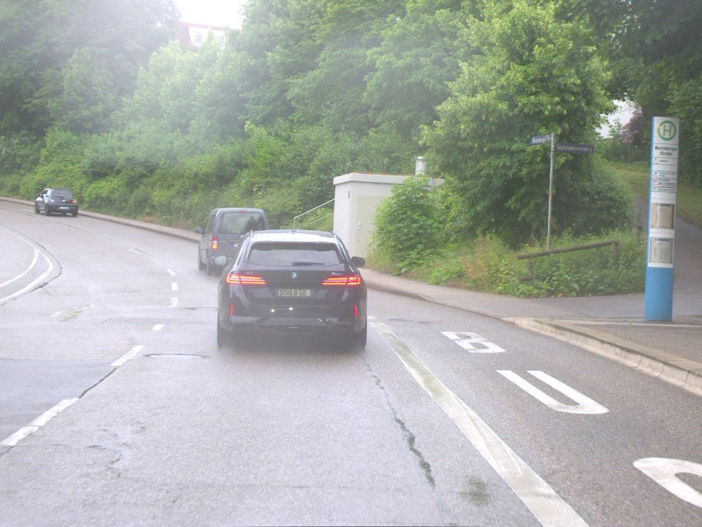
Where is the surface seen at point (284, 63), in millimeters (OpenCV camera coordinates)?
(-3208, -9590, 72587)

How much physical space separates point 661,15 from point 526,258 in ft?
38.2

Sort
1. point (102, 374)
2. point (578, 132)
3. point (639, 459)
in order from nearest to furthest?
point (639, 459) < point (102, 374) < point (578, 132)

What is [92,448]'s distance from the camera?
417 inches

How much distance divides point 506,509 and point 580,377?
788cm

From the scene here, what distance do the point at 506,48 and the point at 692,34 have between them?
72.5 ft

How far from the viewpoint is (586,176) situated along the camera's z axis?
37382 millimetres

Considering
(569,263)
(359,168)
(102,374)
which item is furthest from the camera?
(359,168)

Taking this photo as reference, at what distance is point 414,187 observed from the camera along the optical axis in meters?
48.6

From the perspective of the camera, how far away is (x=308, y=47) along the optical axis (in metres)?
72.6

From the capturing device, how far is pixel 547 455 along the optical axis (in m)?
10.7

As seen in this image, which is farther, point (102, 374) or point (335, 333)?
point (335, 333)

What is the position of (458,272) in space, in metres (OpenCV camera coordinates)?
(2.57, 0.20, 36.06)

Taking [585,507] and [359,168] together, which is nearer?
[585,507]

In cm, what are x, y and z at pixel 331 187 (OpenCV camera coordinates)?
(-74, -282, 5625)

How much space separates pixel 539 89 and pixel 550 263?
5120mm

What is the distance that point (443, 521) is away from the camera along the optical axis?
320 inches

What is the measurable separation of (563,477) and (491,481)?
0.53 meters

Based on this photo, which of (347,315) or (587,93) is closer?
(347,315)

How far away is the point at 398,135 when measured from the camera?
56.7 meters

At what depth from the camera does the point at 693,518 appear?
8.39m

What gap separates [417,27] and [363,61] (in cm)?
810

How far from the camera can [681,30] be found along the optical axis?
76.7 ft
